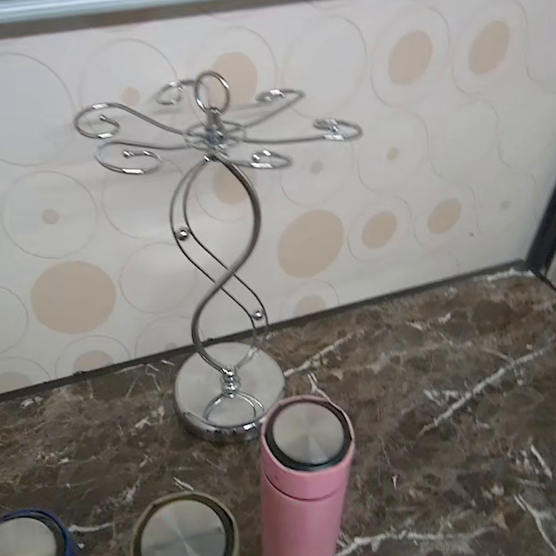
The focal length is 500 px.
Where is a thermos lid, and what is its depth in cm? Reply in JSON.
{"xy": [17, 554], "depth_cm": 28.4}
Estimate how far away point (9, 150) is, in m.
0.520
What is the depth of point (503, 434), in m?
0.601
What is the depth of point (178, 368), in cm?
69.4
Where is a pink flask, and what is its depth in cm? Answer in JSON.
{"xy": [308, 438], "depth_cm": 33.7}
